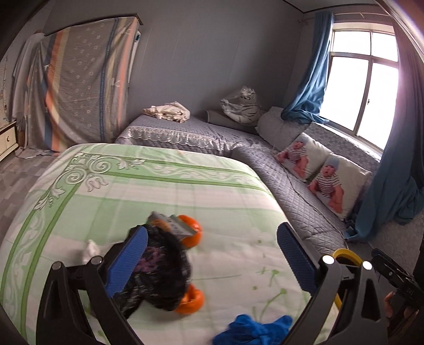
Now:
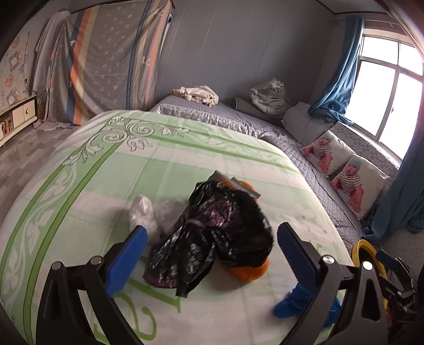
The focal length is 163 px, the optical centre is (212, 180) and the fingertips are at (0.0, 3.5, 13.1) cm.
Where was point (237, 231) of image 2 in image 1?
[164, 274]
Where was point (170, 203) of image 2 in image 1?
[112, 245]
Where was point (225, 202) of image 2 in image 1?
[150, 248]
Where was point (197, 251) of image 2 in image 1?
[124, 292]
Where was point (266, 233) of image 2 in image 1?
[183, 280]
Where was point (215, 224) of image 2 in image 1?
[140, 269]
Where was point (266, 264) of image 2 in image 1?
[197, 301]
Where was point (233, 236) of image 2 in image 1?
[160, 278]
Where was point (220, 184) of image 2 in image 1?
[152, 227]
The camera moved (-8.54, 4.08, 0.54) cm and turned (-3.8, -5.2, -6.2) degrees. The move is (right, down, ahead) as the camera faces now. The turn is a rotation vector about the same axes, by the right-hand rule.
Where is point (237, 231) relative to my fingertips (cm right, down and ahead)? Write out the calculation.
In image 1: (164, 274)
Lens distortion: too large to triangulate
Estimated depth: about 16.8 cm
Right of the camera: about 2.7 cm
Down from the camera: about 5.5 cm
Offset = (right, down, depth) - fingertips = (2.7, 5.5, 16.8) - (0.0, 3.5, 13.1) = (2.7, 2.0, 3.7) cm
Between the fingers? no
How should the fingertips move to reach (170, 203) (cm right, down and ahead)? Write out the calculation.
In image 1: (112, 245)
Lens distortion: too large to triangulate
Estimated depth: about 20.7 cm
Right of the camera: about -5.5 cm
Down from the camera: about 3.0 cm
Offset = (right, down, depth) - fingertips = (-5.5, 3.0, 20.7) - (0.0, 3.5, 13.1) = (-5.5, -0.5, 7.6) cm
Between the fingers? no
